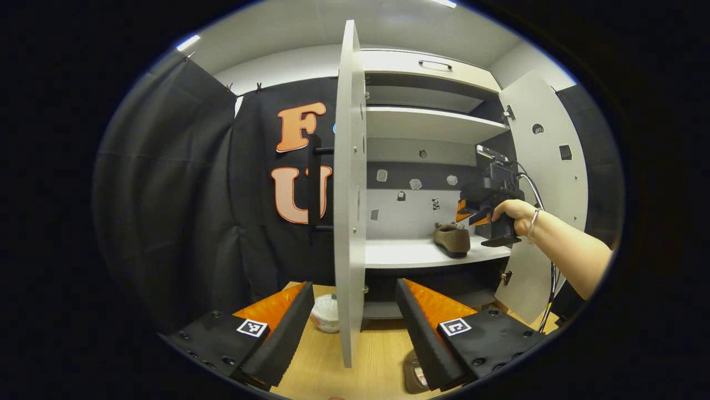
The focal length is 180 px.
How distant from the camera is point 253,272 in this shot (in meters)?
0.853

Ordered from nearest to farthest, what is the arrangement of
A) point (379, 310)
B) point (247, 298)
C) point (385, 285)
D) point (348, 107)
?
point (348, 107)
point (379, 310)
point (385, 285)
point (247, 298)

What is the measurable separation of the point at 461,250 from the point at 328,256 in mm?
683

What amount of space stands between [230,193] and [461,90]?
4.139 ft

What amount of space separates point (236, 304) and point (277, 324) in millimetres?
1055

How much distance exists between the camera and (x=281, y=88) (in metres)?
0.903

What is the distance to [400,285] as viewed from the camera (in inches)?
5.29

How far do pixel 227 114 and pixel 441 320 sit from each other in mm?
1327

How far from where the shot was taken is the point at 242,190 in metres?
0.874

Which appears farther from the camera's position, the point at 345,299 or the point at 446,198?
the point at 446,198

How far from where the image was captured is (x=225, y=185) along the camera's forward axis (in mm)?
812

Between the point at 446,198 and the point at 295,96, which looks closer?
the point at 446,198

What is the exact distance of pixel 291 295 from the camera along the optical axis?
0.378ft

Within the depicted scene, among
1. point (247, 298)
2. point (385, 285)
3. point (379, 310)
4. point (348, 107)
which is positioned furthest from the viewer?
point (247, 298)

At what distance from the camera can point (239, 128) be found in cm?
89.3

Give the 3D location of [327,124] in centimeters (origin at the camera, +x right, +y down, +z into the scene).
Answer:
(-14.4, -48.3, 88.9)

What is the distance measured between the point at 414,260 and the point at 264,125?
43.56 inches

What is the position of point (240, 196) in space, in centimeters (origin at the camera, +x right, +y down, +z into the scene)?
(-64.9, -3.1, 87.0)

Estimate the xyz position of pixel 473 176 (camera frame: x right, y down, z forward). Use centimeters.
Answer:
(52.2, -12.0, 64.1)

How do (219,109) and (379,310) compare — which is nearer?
(379,310)

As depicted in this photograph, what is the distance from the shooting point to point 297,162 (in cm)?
89.1

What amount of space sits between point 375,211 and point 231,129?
3.413 feet

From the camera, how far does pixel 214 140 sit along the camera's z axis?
0.720 m
